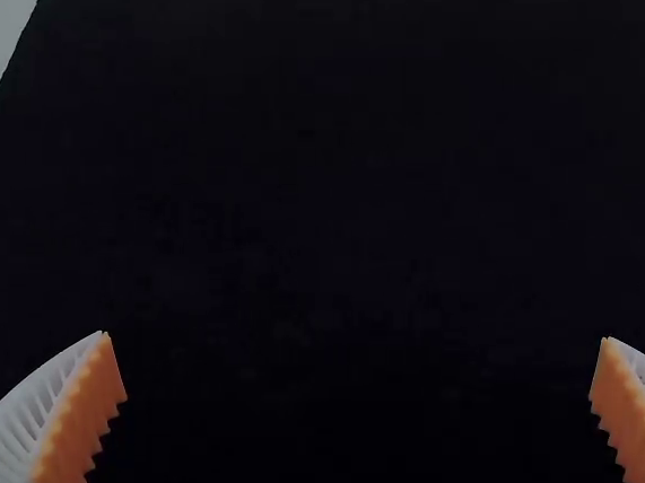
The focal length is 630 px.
How far is the spot at (430,84) away from the spot at (593,249)?
1. 17.9cm
2. 8.5cm
3. 26.0cm
4. 12.3cm
4
Looking at this photo, what's the depth of the spot at (593,249)?
1. 15.1cm
2. 25.4cm
2
If I'm looking through this camera, how far away is the spot at (200,242)?
1. 47.4cm
2. 24.9cm
2
